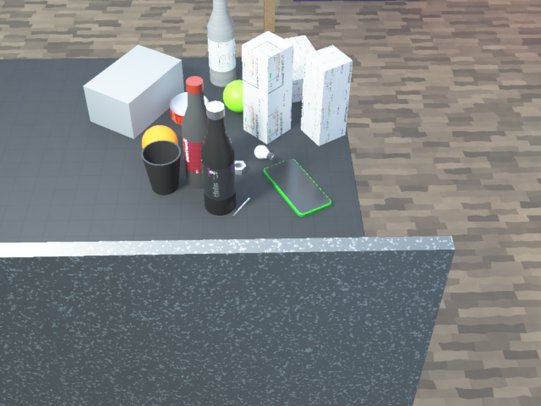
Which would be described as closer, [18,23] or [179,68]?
[179,68]

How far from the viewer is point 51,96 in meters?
1.649

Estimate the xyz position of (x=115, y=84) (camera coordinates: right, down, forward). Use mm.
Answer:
(-322, -246, 1527)

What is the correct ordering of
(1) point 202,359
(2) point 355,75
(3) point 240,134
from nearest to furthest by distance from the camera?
(1) point 202,359 → (3) point 240,134 → (2) point 355,75

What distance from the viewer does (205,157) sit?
1.294m

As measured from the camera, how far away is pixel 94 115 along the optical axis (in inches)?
61.62

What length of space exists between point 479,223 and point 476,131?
1.652 ft

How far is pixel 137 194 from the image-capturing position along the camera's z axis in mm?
1423

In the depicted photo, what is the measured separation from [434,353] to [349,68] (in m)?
1.004

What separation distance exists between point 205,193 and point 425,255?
2.077 ft

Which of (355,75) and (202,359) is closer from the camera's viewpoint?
(202,359)

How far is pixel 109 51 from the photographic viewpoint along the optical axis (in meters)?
3.206

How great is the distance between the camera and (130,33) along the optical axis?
130.42 inches

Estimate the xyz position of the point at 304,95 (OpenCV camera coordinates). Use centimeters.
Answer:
(7.0, -22.0, 150.3)

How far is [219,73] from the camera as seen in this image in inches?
65.31

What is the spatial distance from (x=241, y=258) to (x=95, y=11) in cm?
292.9

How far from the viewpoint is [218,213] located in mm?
1380

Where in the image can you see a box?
(325,94)
